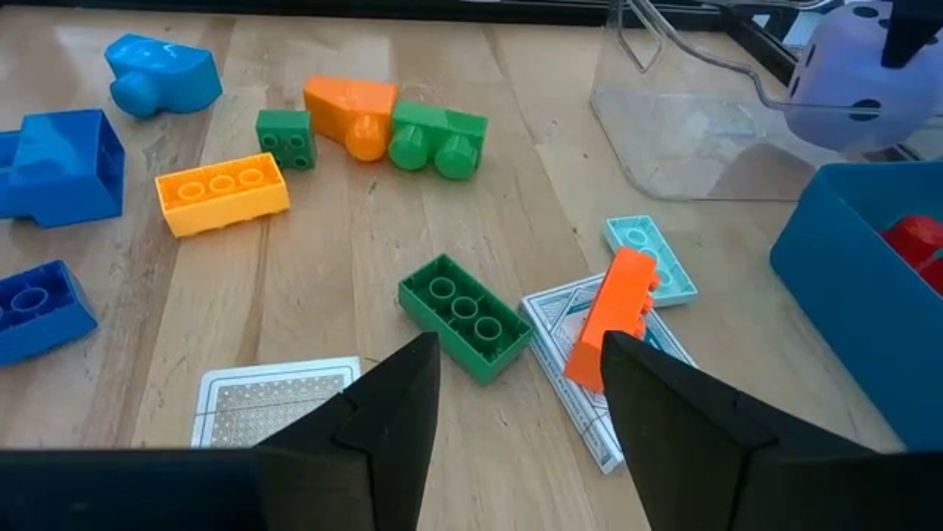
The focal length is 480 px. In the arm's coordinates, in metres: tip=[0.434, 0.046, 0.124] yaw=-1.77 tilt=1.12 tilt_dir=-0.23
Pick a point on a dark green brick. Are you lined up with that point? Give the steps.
Dark green brick: pixel (283, 126)
Going straight down, the gripper lands at: (479, 513)
Offset right in the image ≈ -0.126 m
Offset up in the image ≈ 0.203 m
Image right, in the arm's axes = (cos(yaw), sin(yaw)) = (cos(-1.77), sin(-1.77)) = (-0.198, -0.980)
Image up, in the arm's axes = (-sin(yaw), cos(yaw)) = (0.980, -0.198)
Move = offset right × image right + offset up × image up = -0.126 × (-0.198, -0.980) + 0.203 × (0.980, -0.198) = (0.224, 0.083) m
New position = tip + move = (0.434, 0.046) + (0.224, 0.083) = (0.658, 0.129) m
Distance to move = √(0.224² + 0.083²) = 0.239 m
Lined up (within 0.02 m)? 0.239 ≥ 0.02, so no
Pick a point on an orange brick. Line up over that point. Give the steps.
Orange brick: pixel (214, 196)
Going straight down, the gripper lands at: (479, 513)
Offset right in the image ≈ -0.151 m
Offset up in the image ≈ 0.148 m
Image right, in the arm's axes = (cos(yaw), sin(yaw)) = (cos(-1.77), sin(-1.77)) = (-0.198, -0.980)
Image up, in the arm's axes = (-sin(yaw), cos(yaw)) = (0.980, -0.198)
Move = offset right × image right + offset up × image up = -0.151 × (-0.198, -0.980) + 0.148 × (0.980, -0.198) = (0.175, 0.119) m
New position = tip + move = (0.434, 0.046) + (0.175, 0.119) = (0.609, 0.165) m
Distance to move = √(0.175² + 0.119²) = 0.212 m
Already lined up (within 0.02 m)? 0.212 ≥ 0.02, so no
